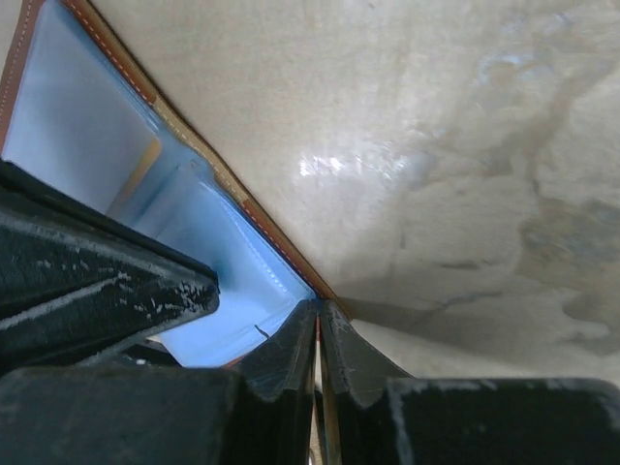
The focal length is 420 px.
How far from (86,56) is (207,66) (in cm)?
5.3

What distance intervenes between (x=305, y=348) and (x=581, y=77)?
0.274 feet

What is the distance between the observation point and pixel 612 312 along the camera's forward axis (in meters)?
0.106

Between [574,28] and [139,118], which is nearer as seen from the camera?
[574,28]

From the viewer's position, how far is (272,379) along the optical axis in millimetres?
76

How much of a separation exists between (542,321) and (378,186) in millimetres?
60

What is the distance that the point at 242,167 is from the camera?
142 millimetres

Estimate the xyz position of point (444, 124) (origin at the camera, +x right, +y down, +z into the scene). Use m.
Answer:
(0.033, -0.027, 0.104)

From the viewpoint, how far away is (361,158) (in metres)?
0.119

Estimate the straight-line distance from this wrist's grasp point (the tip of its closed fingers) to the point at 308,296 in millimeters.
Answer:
7

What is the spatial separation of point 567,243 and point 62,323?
0.144 metres

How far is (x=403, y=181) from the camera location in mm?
116

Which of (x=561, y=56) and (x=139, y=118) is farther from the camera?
(x=139, y=118)

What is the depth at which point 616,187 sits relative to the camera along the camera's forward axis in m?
0.092

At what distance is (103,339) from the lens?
5.33 inches

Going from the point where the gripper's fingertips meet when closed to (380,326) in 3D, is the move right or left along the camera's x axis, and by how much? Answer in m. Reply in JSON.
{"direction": "right", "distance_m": 0.022}

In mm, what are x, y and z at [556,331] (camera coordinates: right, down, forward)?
(70, 28, 116)

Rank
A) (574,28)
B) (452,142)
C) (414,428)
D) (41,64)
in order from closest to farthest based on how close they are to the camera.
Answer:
(414,428) → (574,28) → (452,142) → (41,64)

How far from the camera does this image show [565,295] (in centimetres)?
11.0

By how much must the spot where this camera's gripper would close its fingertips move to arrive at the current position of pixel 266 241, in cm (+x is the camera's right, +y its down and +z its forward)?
(-1.7, -2.5, 0.2)

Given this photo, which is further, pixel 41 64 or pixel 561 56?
pixel 41 64

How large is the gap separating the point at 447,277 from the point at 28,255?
0.119 meters

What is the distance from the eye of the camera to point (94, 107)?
0.522 feet

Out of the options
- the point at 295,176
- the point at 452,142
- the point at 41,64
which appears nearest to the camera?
the point at 452,142

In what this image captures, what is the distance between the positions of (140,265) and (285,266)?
0.048 m

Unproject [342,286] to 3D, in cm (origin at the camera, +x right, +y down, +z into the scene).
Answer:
(1.1, 1.9, 14.6)

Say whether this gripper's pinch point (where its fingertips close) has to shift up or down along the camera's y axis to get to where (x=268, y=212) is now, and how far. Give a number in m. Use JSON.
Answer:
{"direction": "up", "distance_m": 0.035}
